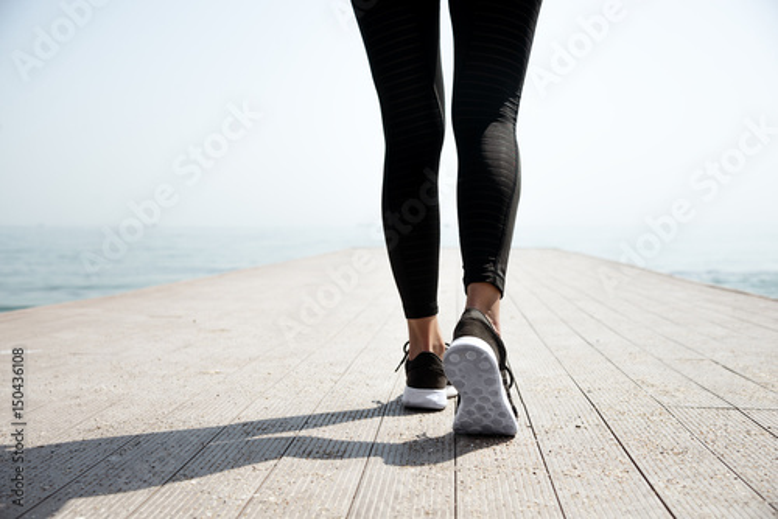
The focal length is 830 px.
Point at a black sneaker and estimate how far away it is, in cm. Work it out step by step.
Pixel: (481, 378)
Edges: (469, 308), (490, 432)
Size in the image = √((490 − 469)² + (432 − 308)²) = 126 px
Real size ≈ 18.5 cm
Distance = focal length × real size / size in the image = 830 × 18.5 / 126 = 121.9 cm
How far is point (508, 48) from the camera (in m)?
1.310
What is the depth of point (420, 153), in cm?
134.3
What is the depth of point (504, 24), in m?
1.301
